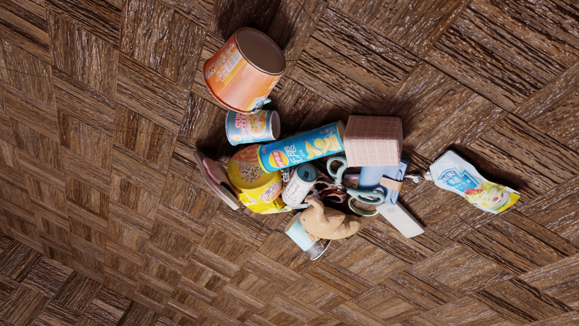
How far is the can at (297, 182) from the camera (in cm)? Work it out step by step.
Edge pixels: (311, 164), (287, 205)
Actual size parallel to the image plane: about 12.4 cm
Size in the image = sqrt((311 - 287)^2 + (205 - 164)^2) = 48 px
Focal length: about 420 px
Depth = focal length * actual size / size in the image = 420 * 12.4 / 48 = 108.5 cm
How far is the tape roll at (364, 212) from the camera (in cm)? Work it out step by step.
Edge pixels: (348, 198), (377, 214)
Actual size parallel to the image plane: about 8.8 cm
Size in the image = sqrt((377 - 348)^2 + (214 - 198)^2) = 33 px
Depth = focal length * actual size / size in the image = 420 * 8.8 / 33 = 112.0 cm
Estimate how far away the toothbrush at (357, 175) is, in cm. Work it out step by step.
Edge pixels: (344, 175), (421, 178)
Actual size parallel to the image plane: about 18.8 cm
Size in the image = sqrt((421 - 344)^2 + (178 - 175)^2) = 77 px
Depth = focal length * actual size / size in the image = 420 * 18.8 / 77 = 102.5 cm
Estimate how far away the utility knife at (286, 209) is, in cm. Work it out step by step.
Edge pixels: (258, 213), (308, 204)
Actual size parallel to the image plane: about 15.5 cm
Size in the image = sqrt((308 - 258)^2 + (213 - 204)^2) = 51 px
Depth = focal length * actual size / size in the image = 420 * 15.5 / 51 = 127.6 cm
